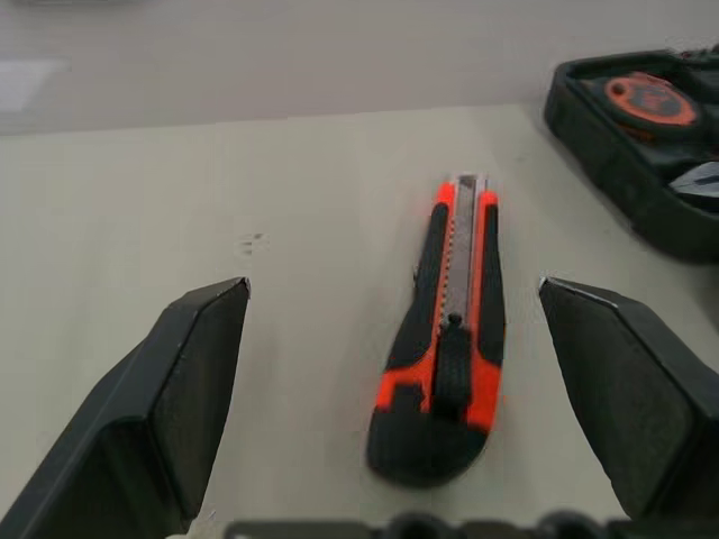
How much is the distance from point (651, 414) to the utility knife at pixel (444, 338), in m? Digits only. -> 0.088
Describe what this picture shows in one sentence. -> An orange and black utility knife lies on a pale surface between two dark gripper fingers, with part of a dark case holding tools at the upper right.
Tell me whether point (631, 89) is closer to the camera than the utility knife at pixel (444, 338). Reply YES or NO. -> NO
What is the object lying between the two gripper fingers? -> A utility knife
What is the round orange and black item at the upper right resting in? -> A dark case
